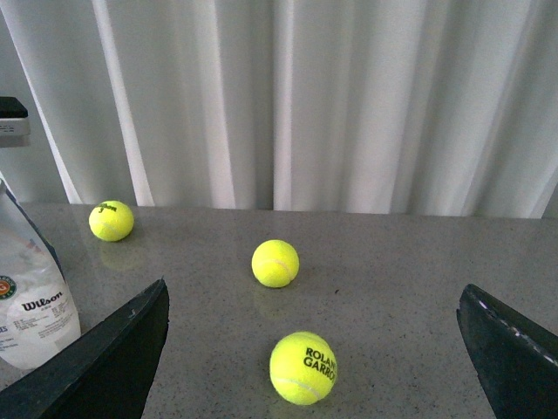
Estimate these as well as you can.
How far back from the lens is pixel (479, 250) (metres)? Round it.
approximately 0.60 metres
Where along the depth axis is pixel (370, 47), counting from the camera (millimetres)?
approximately 562 millimetres
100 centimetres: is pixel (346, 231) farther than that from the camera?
no
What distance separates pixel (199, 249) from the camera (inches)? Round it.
approximately 23 inches
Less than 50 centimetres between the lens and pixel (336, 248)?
no
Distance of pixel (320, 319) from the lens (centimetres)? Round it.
approximately 46 centimetres
